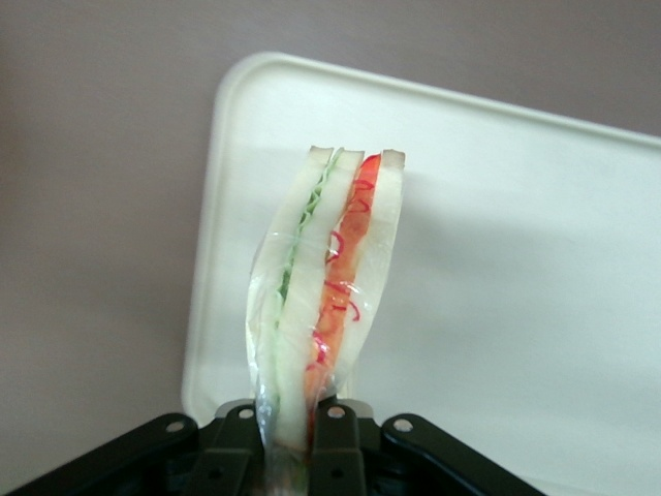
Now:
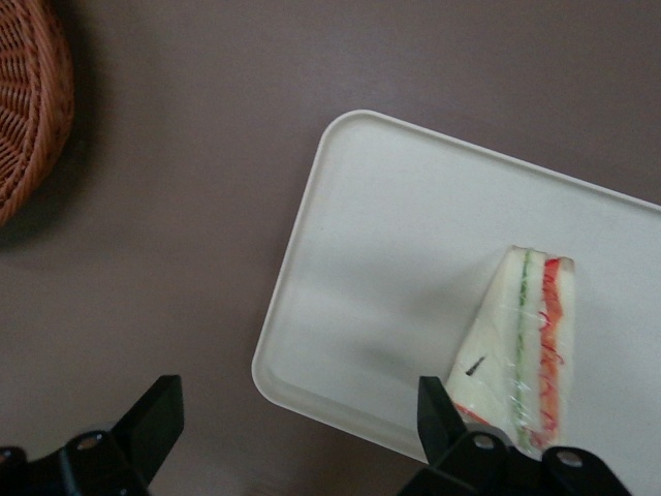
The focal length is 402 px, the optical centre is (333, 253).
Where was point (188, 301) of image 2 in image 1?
[103, 333]
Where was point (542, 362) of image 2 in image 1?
moved
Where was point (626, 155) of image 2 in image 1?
[635, 85]
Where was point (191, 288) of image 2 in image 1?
[104, 317]
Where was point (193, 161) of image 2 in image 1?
[73, 155]
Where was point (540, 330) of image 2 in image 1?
moved
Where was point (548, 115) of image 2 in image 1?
[532, 41]
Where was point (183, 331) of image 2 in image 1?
[104, 369]
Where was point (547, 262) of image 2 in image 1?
moved
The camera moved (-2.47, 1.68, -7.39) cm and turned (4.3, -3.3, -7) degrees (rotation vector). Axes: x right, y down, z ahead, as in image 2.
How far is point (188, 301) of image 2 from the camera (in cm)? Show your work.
In image 1: (103, 333)
Lens distortion: small
With the camera's turn undone = (103, 333) rotated by (-4.3, 3.3, 7) degrees = (120, 335)
Disparity in x = 120 - 188 = -68 px
Pixels from centre = 120 - 333 = -213 px
Depth = (focal length * move right - pixels from centre * move ahead) / disparity = (402 * (-2.47) - (-213) * (-7.39)) / (-68) = (-992.94 - 1574.07) / (-68) = -2567.01 / (-68) = 37.8 cm
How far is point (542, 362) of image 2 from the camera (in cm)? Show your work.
In image 1: it moved, so can't triangulate
Estimated depth: about 26.6 cm
